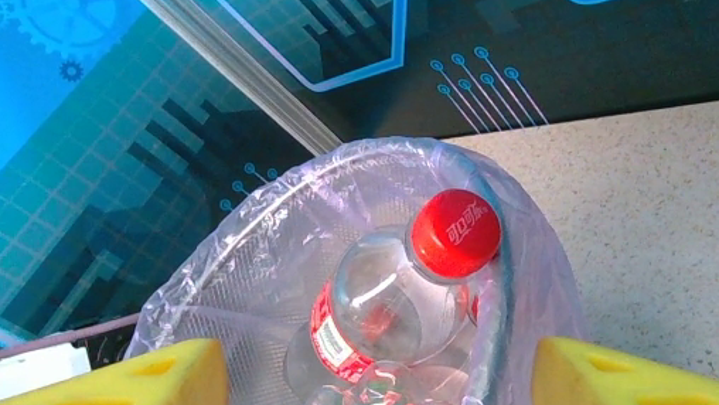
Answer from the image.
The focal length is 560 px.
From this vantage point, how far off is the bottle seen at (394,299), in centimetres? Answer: 23.4
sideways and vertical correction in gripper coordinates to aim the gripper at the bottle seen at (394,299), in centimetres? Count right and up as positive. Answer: (+0.8, -8.4)
